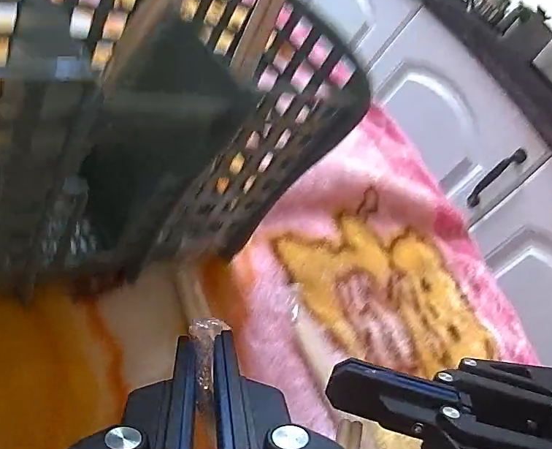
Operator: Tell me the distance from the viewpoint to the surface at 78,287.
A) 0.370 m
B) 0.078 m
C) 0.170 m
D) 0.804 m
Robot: C
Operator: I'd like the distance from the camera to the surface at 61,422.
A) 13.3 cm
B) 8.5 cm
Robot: A
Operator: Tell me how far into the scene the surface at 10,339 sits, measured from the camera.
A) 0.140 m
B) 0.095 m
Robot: A
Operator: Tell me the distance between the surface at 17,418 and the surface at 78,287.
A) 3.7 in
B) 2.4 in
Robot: B
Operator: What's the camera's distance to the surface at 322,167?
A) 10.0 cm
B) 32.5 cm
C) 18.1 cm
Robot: B
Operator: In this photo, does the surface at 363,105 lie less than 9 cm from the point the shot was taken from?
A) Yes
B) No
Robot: B
